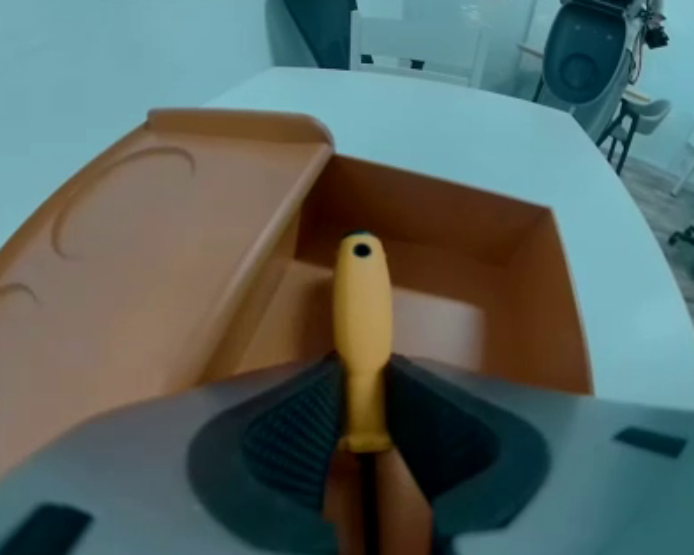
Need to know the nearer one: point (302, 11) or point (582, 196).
point (582, 196)
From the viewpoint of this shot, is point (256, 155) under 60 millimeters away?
No
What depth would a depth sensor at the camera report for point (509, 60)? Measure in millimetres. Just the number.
1535
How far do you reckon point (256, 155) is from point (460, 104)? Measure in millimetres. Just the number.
351
